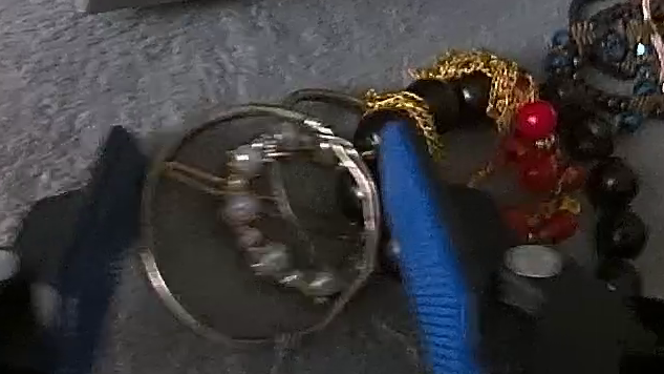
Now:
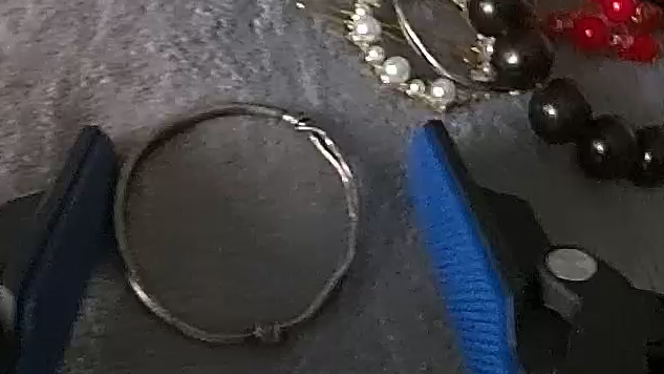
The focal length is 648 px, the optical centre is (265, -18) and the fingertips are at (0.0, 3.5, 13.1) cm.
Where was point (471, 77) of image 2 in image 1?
[354, 266]
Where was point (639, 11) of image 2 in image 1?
[559, 174]
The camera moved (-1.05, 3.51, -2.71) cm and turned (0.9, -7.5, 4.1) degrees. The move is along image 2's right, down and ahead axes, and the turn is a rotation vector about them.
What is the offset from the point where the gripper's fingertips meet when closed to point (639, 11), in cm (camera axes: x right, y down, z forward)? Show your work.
Match in image 1: (559, 174)
Lens distortion: too large to triangulate
Depth by eye ~ 15.9 cm
Right of the camera ~ 10.4 cm
Down from the camera ~ 0.8 cm
Offset = (right, down, depth) - fingertips = (10.4, 0.8, 15.9) - (0.0, 3.5, 13.1) = (10.4, -2.7, 2.8) cm
Between the fingers? no
